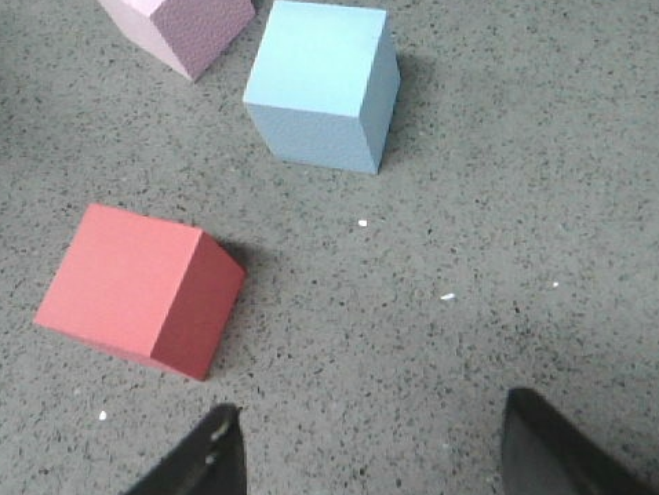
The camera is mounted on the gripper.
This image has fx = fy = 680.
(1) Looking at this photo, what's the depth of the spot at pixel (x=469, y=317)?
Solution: Around 332 mm
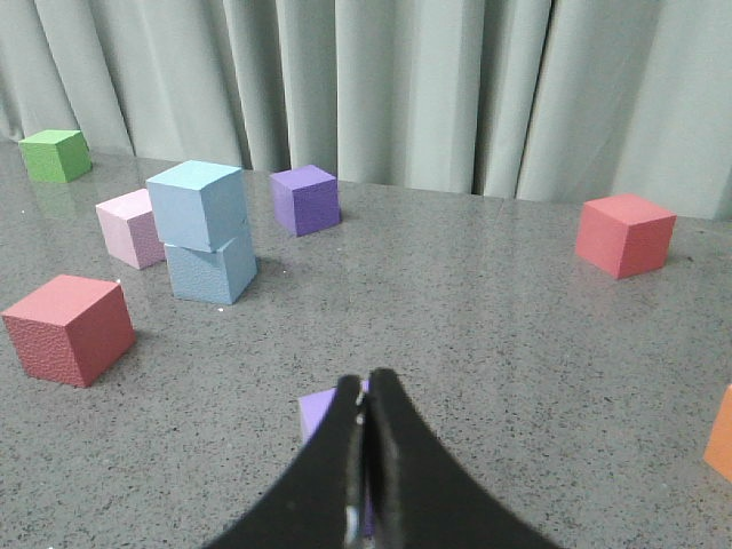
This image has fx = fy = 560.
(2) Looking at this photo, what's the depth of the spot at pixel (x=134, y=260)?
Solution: Around 600 mm
